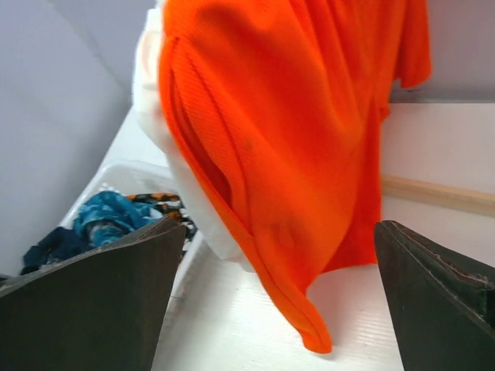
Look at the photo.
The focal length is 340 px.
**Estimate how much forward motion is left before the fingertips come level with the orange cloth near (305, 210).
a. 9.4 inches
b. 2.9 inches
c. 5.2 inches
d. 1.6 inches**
b

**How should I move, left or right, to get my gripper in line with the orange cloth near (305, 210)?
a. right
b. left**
a

